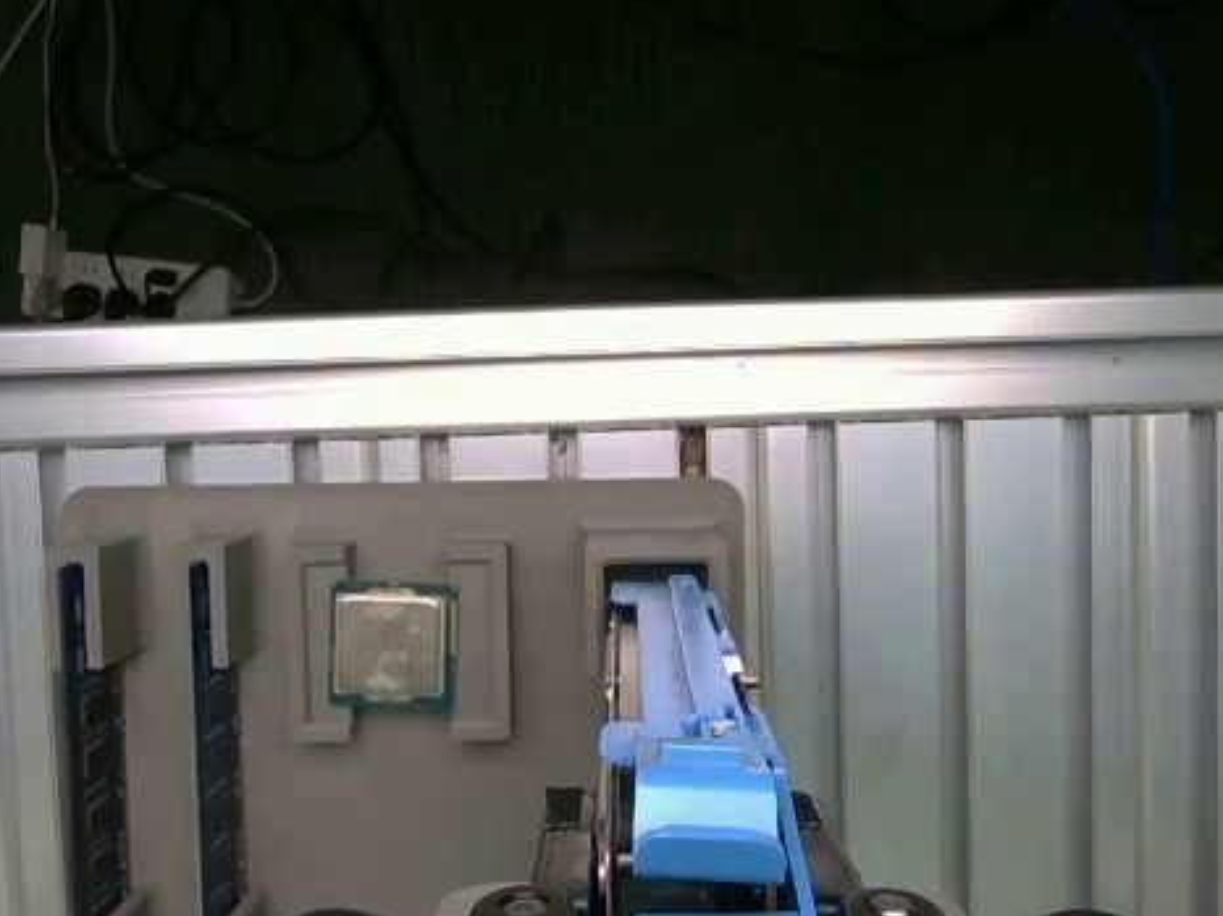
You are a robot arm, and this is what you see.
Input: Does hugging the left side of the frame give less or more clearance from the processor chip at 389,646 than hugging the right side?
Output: less
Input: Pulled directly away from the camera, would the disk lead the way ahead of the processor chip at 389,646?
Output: no
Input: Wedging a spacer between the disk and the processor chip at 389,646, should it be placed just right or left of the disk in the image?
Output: left
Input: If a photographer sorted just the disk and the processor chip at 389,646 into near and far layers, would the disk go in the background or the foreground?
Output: the foreground
